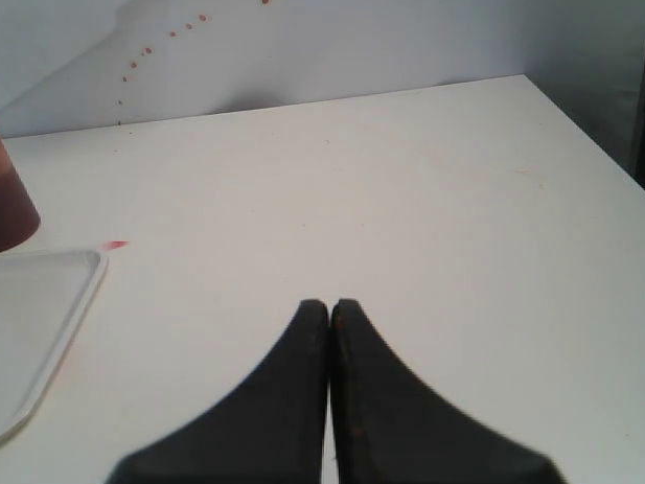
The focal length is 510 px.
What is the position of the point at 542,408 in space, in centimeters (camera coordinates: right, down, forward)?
(12.3, 9.3, 29.6)

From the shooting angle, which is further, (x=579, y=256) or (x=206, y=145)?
(x=206, y=145)

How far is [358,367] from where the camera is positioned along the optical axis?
8.6 centimetres

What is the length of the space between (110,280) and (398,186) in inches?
10.89

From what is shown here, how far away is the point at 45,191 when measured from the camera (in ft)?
1.910

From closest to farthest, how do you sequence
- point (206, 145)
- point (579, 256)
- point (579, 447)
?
point (579, 447) < point (579, 256) < point (206, 145)

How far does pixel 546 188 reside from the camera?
474mm

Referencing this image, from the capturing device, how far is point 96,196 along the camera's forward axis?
559 mm

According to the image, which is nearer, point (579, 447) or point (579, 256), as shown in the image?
point (579, 447)

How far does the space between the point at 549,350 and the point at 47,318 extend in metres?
0.361

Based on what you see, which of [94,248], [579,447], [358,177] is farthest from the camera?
[358,177]

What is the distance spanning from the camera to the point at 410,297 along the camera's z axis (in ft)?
1.243

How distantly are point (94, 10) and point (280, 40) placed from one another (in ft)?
0.743

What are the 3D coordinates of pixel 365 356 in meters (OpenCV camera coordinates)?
(0.007, 0.020, 0.089)

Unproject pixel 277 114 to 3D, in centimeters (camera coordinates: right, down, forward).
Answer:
(-6.1, -17.4, 69.5)

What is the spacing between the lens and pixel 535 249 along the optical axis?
0.406 meters

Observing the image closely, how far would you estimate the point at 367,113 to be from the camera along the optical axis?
663 mm

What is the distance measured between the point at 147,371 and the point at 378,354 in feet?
0.973

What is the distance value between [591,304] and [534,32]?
46.4cm

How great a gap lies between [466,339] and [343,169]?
0.847ft

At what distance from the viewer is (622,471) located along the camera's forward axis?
26.2 cm

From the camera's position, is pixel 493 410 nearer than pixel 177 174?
Yes

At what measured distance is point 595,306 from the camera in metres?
0.352
